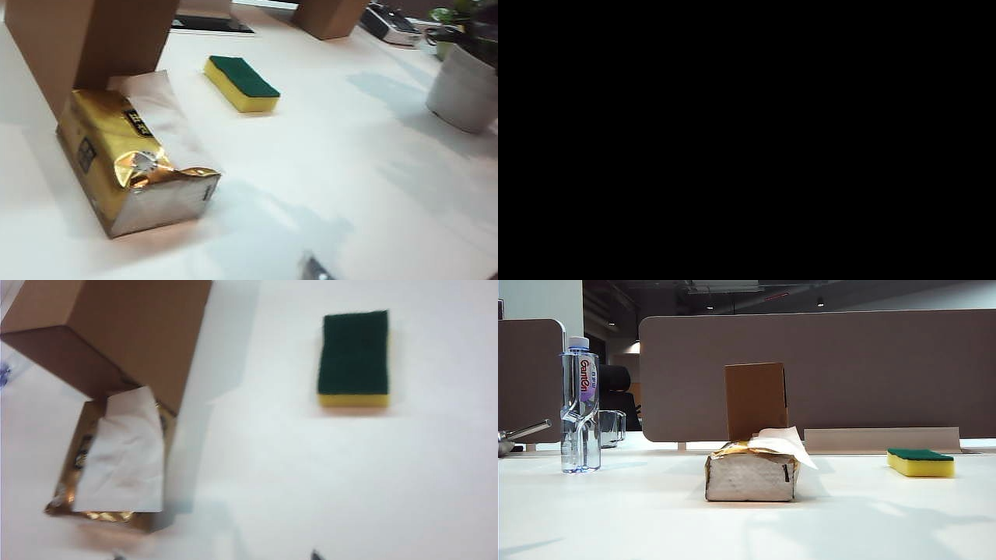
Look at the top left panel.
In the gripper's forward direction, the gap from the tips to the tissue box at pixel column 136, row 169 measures 23.5 centimeters.
